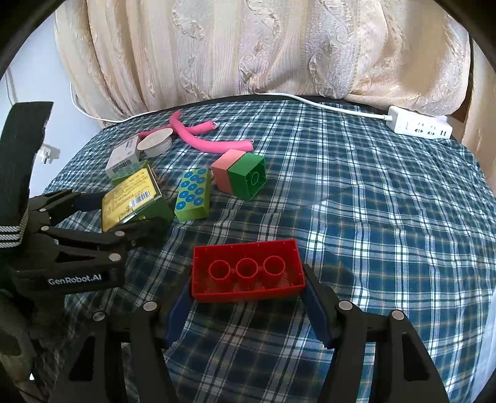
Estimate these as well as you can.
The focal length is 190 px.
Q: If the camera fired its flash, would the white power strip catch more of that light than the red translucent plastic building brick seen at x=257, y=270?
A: No
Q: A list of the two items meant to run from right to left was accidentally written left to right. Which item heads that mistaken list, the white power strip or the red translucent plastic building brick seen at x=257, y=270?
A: The red translucent plastic building brick
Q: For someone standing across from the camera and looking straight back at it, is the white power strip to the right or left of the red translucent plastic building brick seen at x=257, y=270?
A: Left
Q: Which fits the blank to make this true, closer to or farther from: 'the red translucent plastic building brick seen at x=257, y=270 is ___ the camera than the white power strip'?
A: Closer to
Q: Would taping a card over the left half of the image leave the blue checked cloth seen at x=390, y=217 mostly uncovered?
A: Yes
